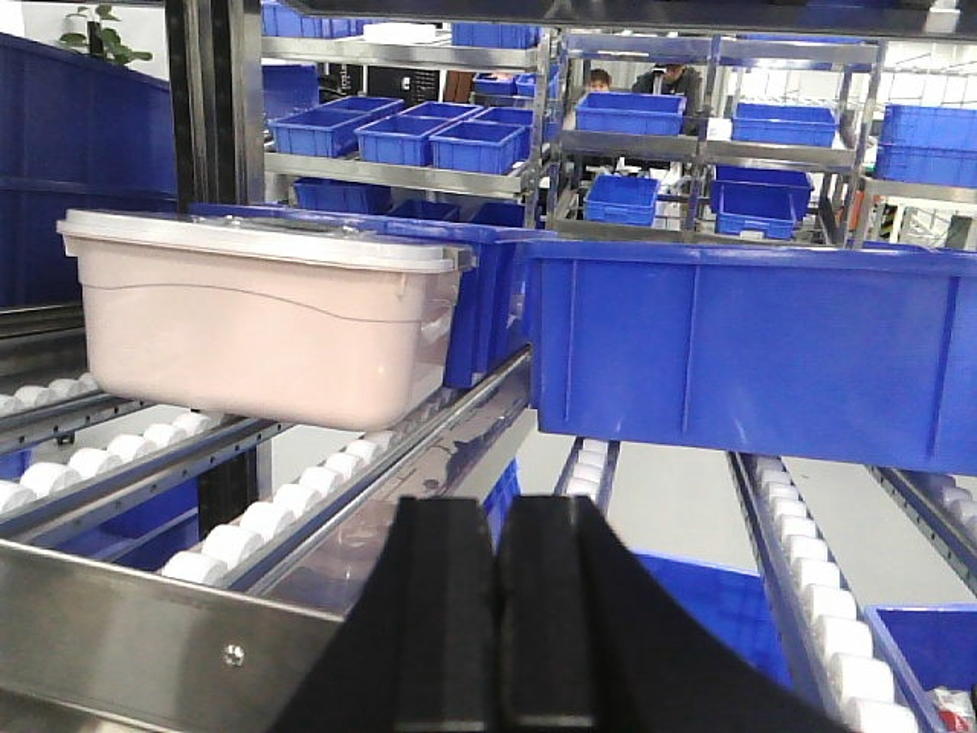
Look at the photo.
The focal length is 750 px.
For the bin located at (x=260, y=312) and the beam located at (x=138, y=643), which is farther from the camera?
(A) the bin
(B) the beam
(A) the bin
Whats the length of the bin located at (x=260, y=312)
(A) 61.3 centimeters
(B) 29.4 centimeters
(B) 29.4 centimeters
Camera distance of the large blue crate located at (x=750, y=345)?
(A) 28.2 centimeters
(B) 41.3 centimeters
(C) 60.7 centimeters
(C) 60.7 centimeters
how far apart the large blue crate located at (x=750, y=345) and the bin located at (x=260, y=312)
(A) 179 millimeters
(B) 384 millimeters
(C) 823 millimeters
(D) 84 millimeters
(B) 384 millimeters
